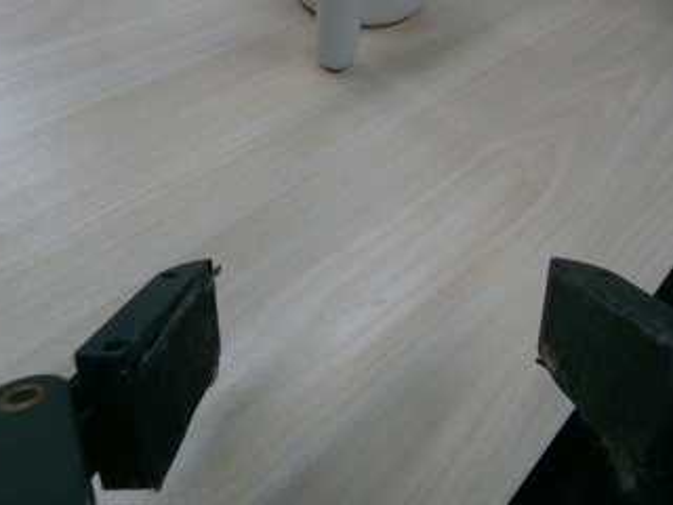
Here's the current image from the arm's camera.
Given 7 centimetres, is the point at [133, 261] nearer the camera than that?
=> no
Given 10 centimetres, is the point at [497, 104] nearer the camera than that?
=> no
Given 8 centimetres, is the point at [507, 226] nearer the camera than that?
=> no
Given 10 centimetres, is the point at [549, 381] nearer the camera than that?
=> no
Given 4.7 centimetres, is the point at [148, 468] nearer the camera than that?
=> no
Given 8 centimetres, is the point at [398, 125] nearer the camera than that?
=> no
